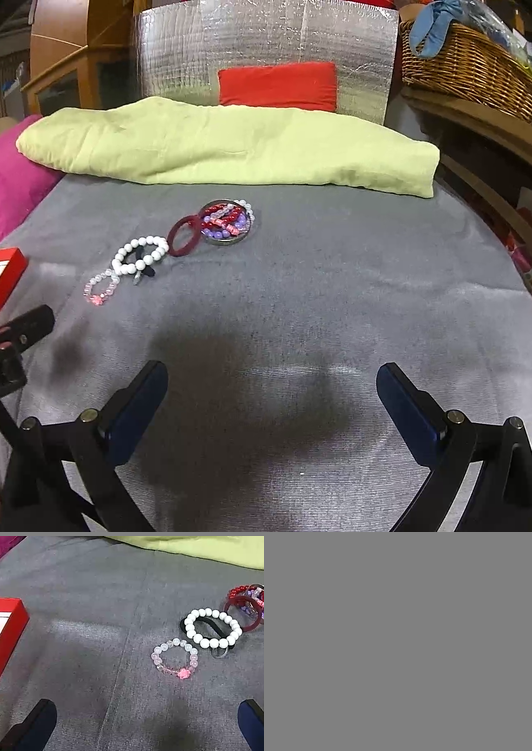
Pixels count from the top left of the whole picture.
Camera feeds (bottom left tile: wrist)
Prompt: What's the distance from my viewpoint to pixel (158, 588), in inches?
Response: 11.3 in

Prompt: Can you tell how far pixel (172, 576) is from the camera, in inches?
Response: 12.2 in

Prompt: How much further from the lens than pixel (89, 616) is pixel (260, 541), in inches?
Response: 3.3 in

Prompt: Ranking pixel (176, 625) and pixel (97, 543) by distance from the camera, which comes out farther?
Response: pixel (97, 543)

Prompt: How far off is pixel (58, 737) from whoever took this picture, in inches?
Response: 6.2 in

